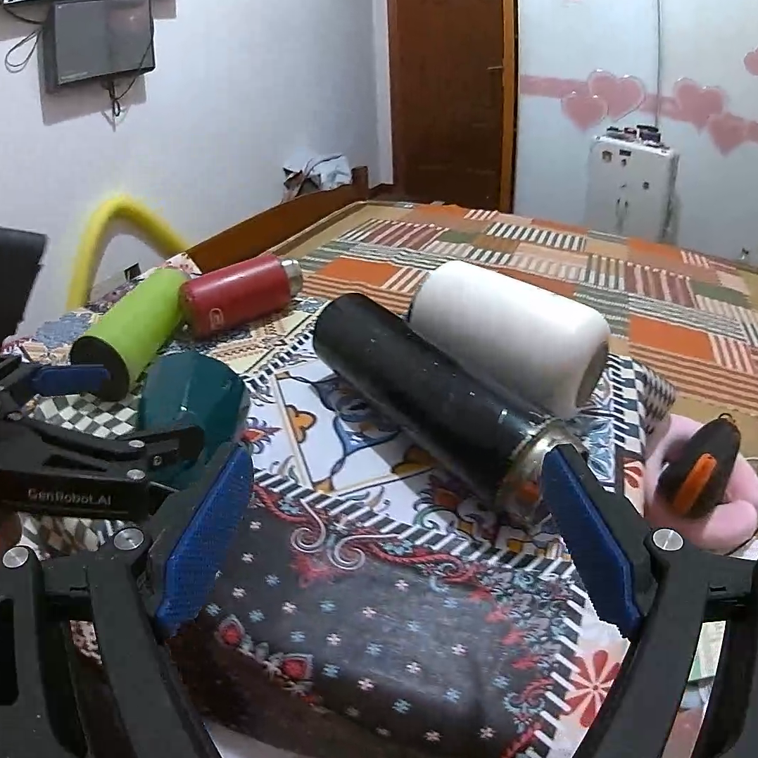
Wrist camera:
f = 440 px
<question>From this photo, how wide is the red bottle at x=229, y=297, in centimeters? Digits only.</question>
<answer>6.0</answer>
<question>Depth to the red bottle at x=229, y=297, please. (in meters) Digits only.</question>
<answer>0.400</answer>
